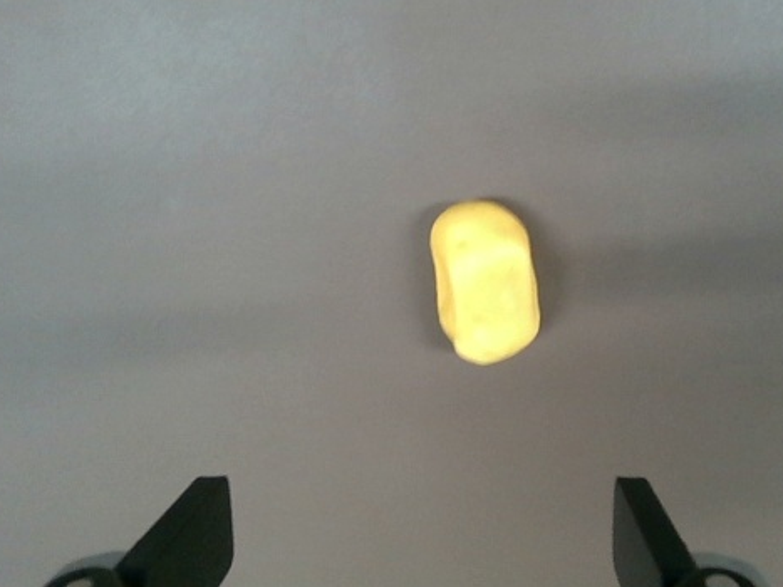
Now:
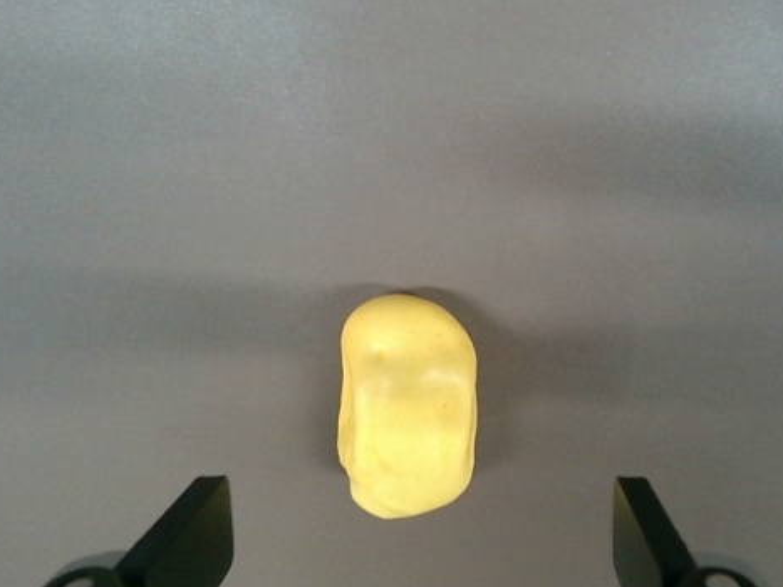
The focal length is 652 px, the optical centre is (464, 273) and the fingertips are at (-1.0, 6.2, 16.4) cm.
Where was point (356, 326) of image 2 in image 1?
[441, 225]
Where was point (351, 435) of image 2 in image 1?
[450, 303]
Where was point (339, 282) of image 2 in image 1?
[423, 205]
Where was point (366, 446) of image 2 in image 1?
[461, 306]
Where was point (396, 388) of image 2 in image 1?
[476, 262]
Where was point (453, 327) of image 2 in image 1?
[510, 219]
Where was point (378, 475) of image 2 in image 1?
[473, 325]
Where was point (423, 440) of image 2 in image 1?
[500, 296]
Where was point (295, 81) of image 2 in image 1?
[366, 66]
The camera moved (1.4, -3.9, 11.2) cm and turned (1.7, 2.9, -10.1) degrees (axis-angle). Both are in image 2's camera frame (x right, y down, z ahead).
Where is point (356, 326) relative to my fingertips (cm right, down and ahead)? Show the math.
Same point in image 1: (441, 225)
Lens distortion: small
Without the rotation = (441, 225) rotated by (-1.7, -2.9, 10.1) degrees = (415, 238)
Shift in y = 238 - 326 = -88 px
Pixels from centre = 238 - 273 = -35 px
Depth = (focal length × move down - pixels from centre × move ahead) / shift = (652 × (-3.9) - (-35) × 11.2) / (-88) = (-2542.8 - (-392)) / (-88) = -2150.8 / (-88) = 24.4 cm
Right of the camera = (x - centre x) × depth / focal length = (356 - 464) × 24.4 / 652 = -4.0 cm
Down from the camera = (y - centre y) × depth / focal length = (326 - 273) × 24.4 / 652 = 2.0 cm
From the fingertips = (right, down, depth) - fingertips = (-4.0, 2.0, 24.4) - (-1.0, 6.2, 16.4) = (-3.0, -4.2, 8.0) cm
Between the fingers? no
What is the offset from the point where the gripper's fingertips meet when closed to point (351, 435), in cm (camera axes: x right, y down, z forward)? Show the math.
Same point in image 1: (450, 303)
Lens distortion: small
Without the rotation = (450, 303) rotated by (-1.7, -2.9, 10.1) degrees = (410, 317)
Shift in y = 317 - 435 = -118 px
Pixels from centre = 317 - 273 = 44 px
Depth = (focal length × move down - pixels from centre × move ahead) / shift = (652 × (-3.9) - 44 × 11.2) / (-118) = (-2542.8 - 492.8) / (-118) = -3035.6 / (-118) = 25.7 cm
Right of the camera = (x - centre x) × depth / focal length = (351 - 464) × 25.7 / 652 = -4.5 cm
Down from the camera = (y - centre y) × depth / focal length = (435 - 273) × 25.7 / 652 = 6.4 cm
From the fingertips = (right, down, depth) - fingertips = (-4.5, 6.4, 25.7) - (-1.0, 6.2, 16.4) = (-3.5, 0.2, 9.3) cm
Between the fingers? no
